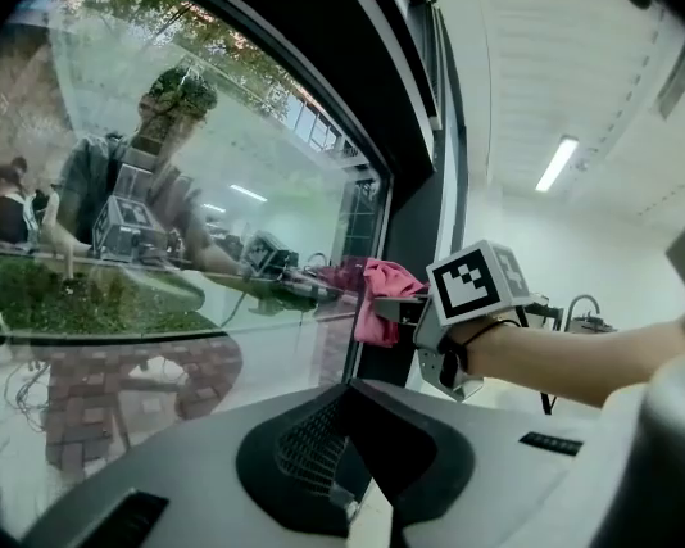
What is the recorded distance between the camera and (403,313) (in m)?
0.221

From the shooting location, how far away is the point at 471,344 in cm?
15.2

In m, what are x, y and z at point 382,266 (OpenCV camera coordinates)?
(0.062, -0.012, 0.290)

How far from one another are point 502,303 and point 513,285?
2.1cm

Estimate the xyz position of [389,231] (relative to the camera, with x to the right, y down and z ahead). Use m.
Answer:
(0.089, -0.082, 0.360)

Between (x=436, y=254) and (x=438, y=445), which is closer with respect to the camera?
(x=438, y=445)

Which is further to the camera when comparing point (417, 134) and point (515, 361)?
point (417, 134)

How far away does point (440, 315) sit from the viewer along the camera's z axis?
6.00 inches

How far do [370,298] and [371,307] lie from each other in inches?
0.53

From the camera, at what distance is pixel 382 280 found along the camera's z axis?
27.9 cm

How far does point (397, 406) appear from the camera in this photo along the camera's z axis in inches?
2.74

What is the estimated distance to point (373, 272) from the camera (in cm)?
28.1

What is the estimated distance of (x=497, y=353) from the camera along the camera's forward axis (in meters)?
0.134

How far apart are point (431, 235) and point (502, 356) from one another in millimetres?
235

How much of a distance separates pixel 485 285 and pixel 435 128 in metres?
0.351

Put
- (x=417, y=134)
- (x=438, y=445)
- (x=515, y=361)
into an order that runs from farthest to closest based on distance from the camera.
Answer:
(x=417, y=134)
(x=515, y=361)
(x=438, y=445)

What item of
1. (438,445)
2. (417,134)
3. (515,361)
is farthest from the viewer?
(417,134)

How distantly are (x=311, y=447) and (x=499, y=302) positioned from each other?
15.2 cm

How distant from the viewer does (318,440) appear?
68mm

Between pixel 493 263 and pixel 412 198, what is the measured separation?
0.256 meters

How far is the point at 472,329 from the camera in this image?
0.489 feet

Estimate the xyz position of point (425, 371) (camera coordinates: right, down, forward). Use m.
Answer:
(0.091, 0.107, 0.186)

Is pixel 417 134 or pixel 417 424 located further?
pixel 417 134
